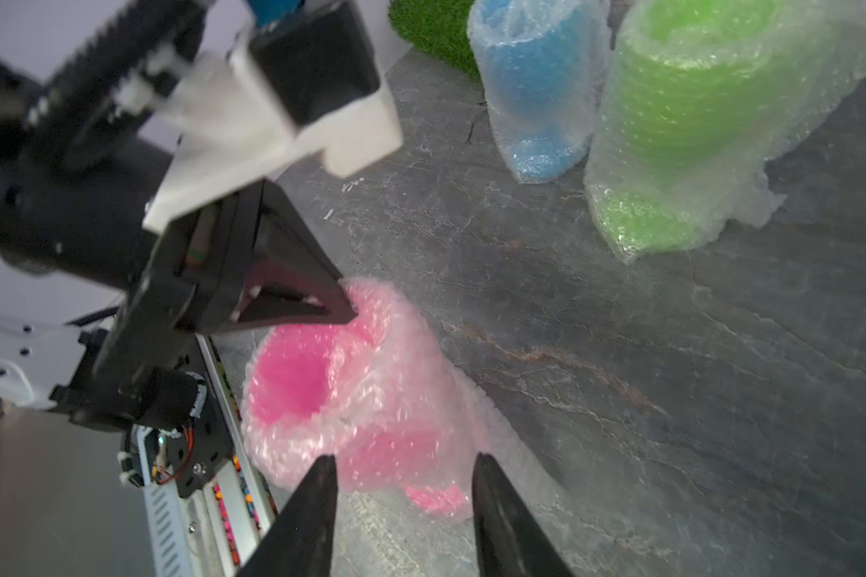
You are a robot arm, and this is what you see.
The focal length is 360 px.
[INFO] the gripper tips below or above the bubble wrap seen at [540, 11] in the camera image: Below
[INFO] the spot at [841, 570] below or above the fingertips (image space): Below
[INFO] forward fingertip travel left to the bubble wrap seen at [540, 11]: 26.6 cm
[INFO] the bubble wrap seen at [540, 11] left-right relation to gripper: Right
